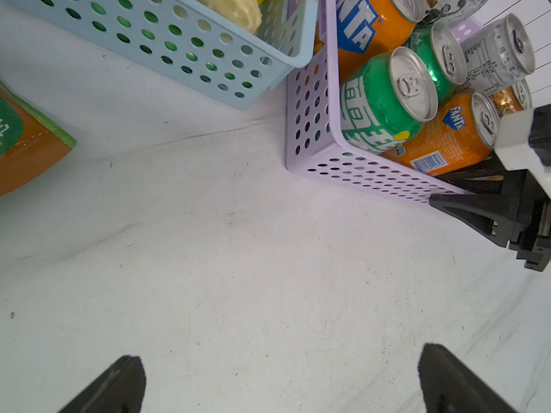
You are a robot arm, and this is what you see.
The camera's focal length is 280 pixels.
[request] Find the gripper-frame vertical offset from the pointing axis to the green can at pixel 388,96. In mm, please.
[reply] Up: 63mm
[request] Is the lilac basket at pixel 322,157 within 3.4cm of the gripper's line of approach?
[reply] No
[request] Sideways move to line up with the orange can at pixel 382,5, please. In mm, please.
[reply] Right: 97mm
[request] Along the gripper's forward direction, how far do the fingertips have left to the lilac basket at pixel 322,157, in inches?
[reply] 6.4in
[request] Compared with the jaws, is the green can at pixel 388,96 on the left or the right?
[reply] Right
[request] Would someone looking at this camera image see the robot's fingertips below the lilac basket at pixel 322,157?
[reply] Yes
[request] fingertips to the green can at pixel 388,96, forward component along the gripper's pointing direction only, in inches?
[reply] 6.4in
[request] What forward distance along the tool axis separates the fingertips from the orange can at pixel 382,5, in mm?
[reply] 215mm
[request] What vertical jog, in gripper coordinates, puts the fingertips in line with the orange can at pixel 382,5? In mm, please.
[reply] Up: 124mm
